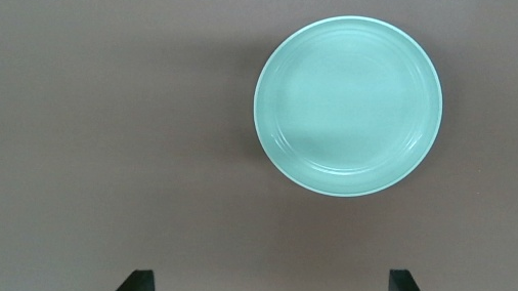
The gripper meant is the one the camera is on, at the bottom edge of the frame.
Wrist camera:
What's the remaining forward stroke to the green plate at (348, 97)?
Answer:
277 mm
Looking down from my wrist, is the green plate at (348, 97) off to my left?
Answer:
No
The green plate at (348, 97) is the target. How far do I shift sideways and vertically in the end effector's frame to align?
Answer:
65 mm right, 72 mm up
